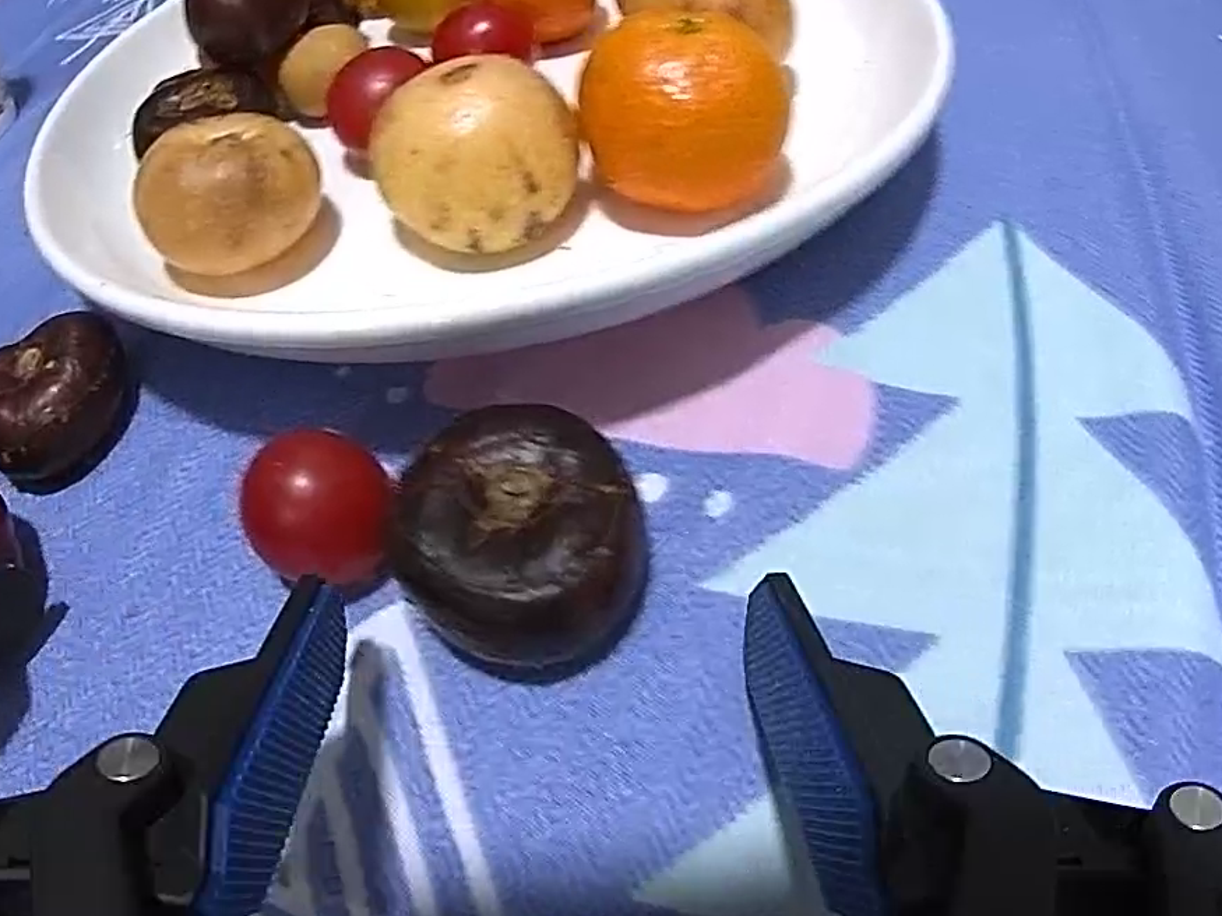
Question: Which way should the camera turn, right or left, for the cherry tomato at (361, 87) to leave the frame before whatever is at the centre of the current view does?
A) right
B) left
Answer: A)

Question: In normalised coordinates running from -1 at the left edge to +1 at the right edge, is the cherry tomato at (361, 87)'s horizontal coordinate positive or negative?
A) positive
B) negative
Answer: B)

